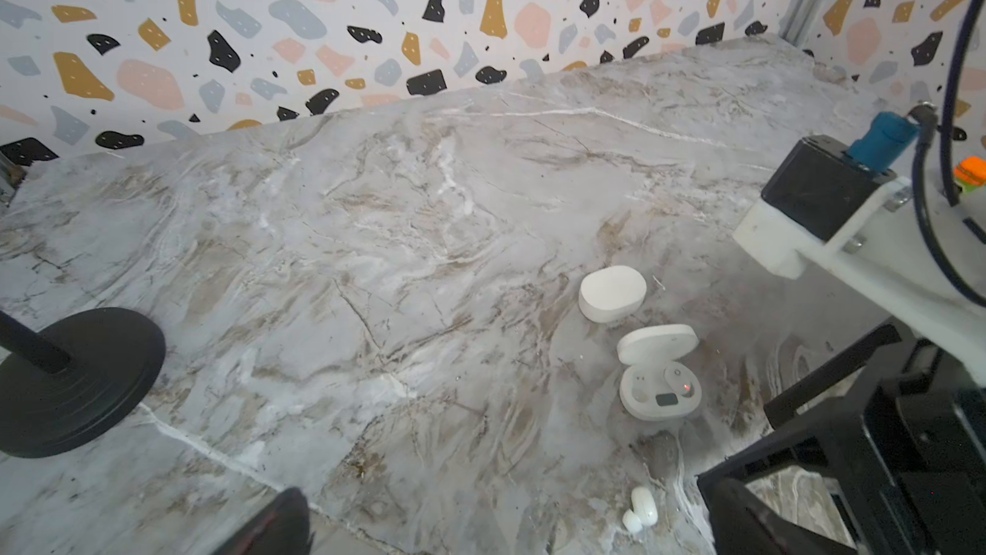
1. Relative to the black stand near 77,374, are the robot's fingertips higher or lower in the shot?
Lower
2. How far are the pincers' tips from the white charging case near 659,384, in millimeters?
About 245 millimeters
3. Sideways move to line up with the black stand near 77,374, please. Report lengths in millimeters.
Left 323 millimeters
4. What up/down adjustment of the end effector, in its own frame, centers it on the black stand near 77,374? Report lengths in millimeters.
Down 110 millimeters
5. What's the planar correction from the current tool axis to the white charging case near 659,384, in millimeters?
Right 117 millimeters and down 118 millimeters
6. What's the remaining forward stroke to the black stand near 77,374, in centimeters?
About 18.8 centimeters
